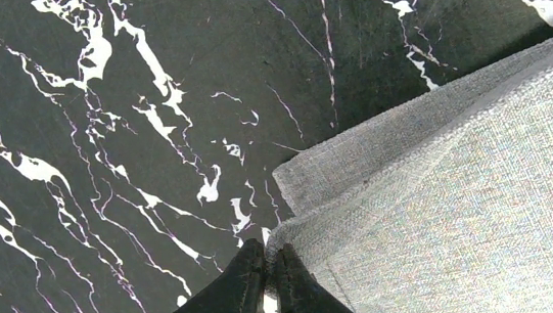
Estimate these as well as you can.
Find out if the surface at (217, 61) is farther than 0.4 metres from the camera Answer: No.
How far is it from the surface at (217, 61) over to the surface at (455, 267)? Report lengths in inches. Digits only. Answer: 5
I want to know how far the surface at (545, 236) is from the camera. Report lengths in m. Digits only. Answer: 0.17
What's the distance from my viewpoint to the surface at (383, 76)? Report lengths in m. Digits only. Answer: 0.17
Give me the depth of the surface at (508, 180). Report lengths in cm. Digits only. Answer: 16
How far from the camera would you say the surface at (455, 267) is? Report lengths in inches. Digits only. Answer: 7
